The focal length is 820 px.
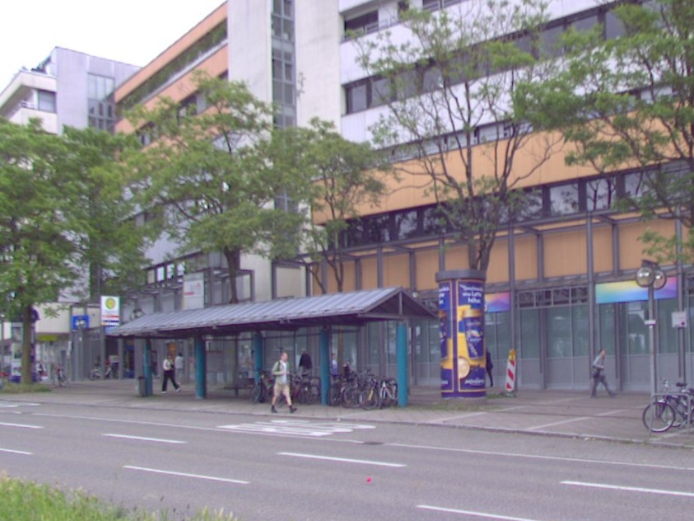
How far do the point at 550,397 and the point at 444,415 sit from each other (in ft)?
23.9

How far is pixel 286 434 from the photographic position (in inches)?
811

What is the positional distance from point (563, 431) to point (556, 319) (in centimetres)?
1507

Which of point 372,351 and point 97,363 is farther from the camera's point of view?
point 97,363

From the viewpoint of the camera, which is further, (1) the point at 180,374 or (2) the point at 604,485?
(1) the point at 180,374

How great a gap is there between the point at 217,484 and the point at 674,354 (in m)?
22.7

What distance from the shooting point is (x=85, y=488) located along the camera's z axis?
1050 centimetres

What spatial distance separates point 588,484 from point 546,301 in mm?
22511

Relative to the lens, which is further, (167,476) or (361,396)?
(361,396)

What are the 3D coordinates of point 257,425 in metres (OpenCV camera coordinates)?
(-2.43, 4.44, 22.99)

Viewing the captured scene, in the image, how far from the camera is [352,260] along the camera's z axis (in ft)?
130

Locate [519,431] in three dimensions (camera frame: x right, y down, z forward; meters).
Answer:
(4.00, 3.83, 18.48)

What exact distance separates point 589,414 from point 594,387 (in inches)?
207

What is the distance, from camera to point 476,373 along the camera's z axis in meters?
24.7

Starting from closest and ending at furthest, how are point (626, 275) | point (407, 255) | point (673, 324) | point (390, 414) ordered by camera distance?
point (390, 414) → point (673, 324) → point (626, 275) → point (407, 255)

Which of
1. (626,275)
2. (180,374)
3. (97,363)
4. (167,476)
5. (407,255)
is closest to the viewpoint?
(167,476)

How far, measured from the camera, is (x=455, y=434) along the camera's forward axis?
19251mm

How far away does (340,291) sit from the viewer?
33.4 m

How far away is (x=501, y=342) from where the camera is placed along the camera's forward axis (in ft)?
112

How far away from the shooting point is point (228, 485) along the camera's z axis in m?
10.7

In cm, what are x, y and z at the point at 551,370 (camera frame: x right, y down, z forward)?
(830, 430, 3235)

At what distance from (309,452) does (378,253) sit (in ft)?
78.5

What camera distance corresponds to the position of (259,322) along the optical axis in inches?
1086
